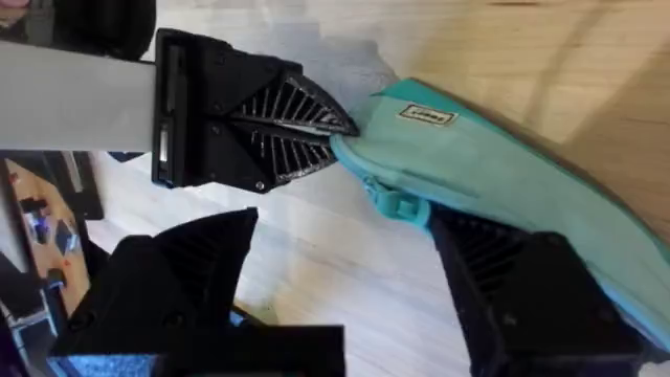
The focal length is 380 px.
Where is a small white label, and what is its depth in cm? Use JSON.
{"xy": [424, 115], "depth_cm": 24.8}
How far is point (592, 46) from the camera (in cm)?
22.0
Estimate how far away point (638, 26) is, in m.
0.206
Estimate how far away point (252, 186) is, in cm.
25.0
